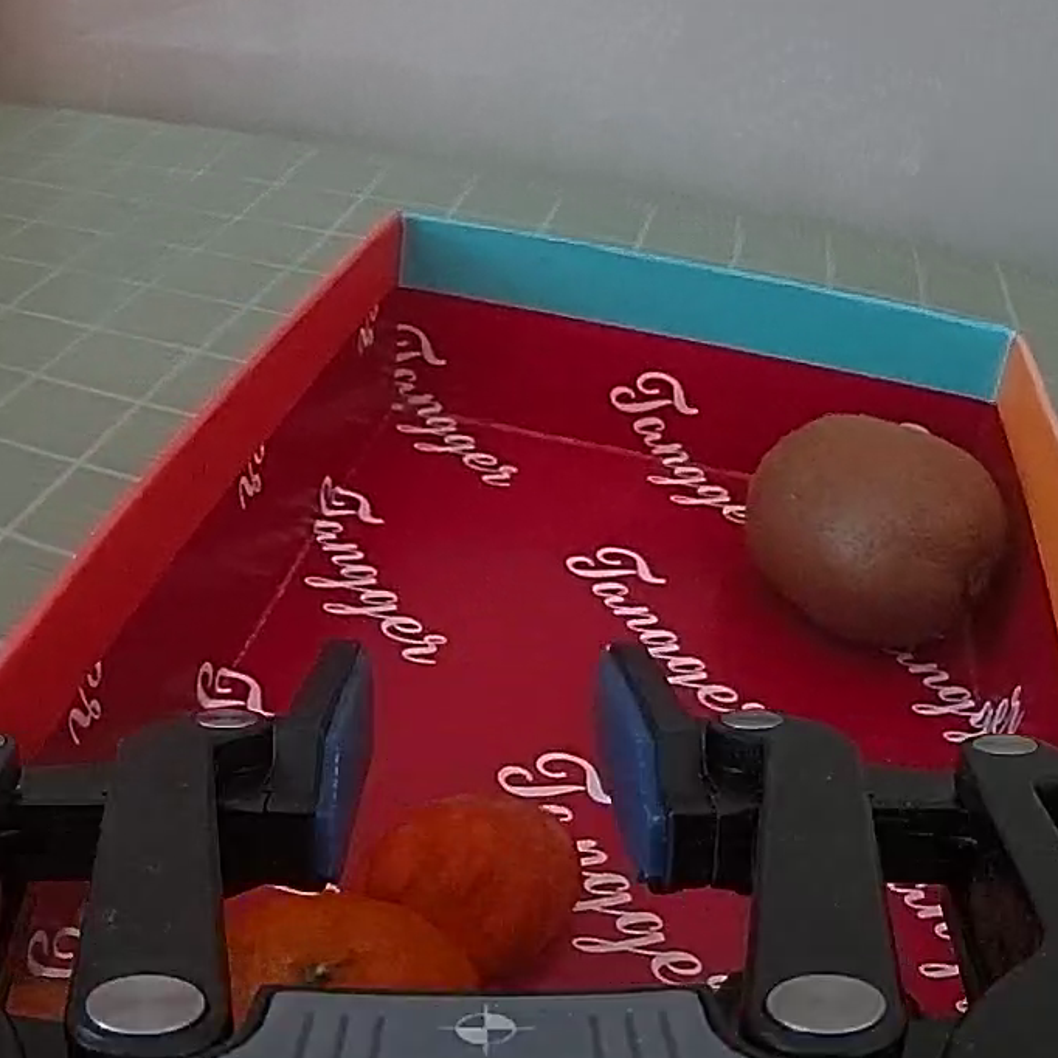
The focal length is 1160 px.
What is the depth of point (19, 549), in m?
0.254
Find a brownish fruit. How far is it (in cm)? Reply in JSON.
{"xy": [878, 526], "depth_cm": 22.9}
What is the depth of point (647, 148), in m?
0.514
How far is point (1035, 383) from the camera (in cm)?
24.4
